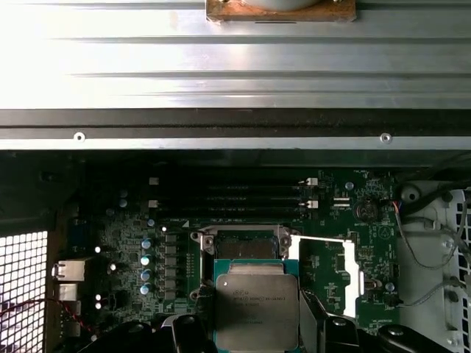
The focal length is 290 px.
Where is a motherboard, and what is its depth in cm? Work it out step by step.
Location: (159, 228)
Opposite edges: (68, 247), (395, 251)
Span in pixels = √((395 − 68)² + (251 − 247)²) = 327 px
Real span ≈ 30.3 cm
Distance = focal length × real span / span in pixels = 290 × 30.3 / 327 = 26.9 cm
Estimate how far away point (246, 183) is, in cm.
27.5
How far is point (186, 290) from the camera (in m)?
0.268
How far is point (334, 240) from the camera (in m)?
0.270
